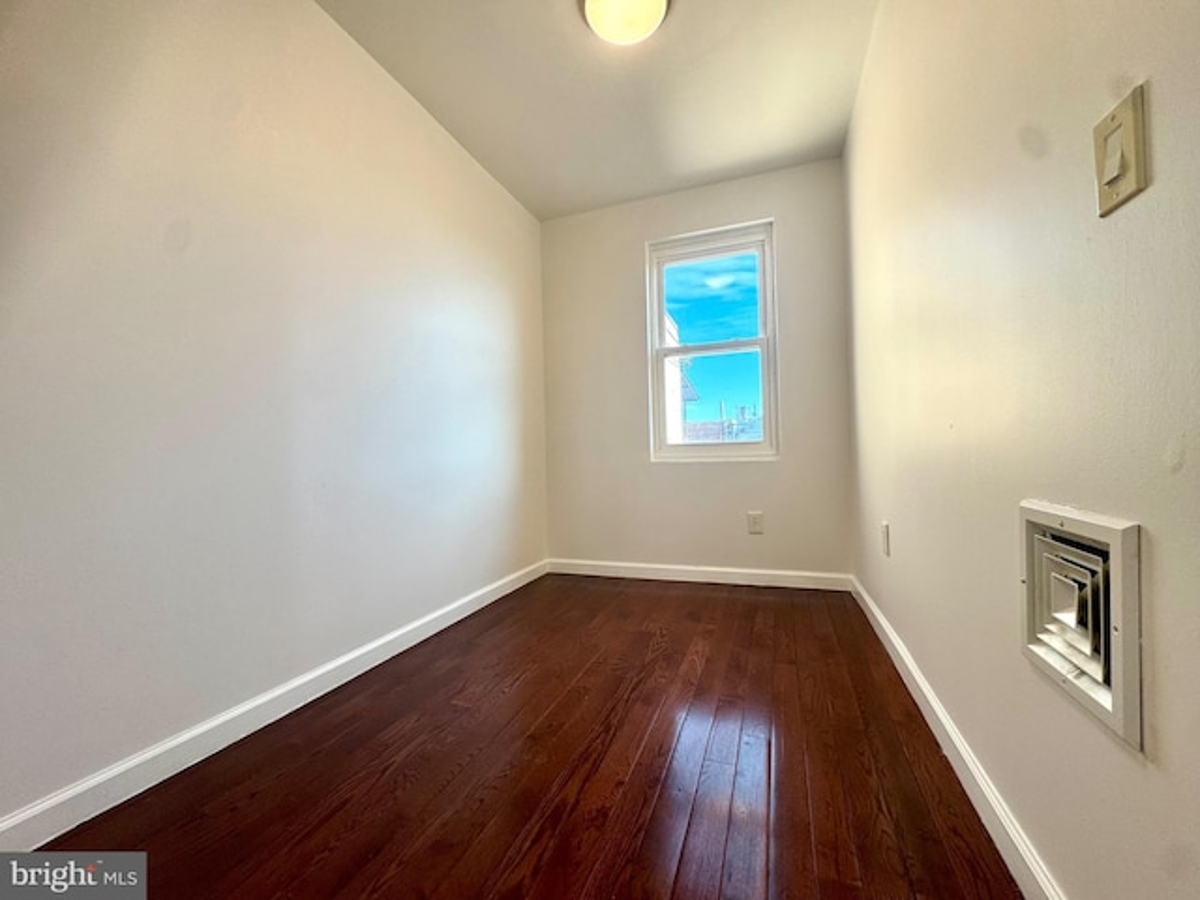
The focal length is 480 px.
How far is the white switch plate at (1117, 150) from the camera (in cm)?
58.6
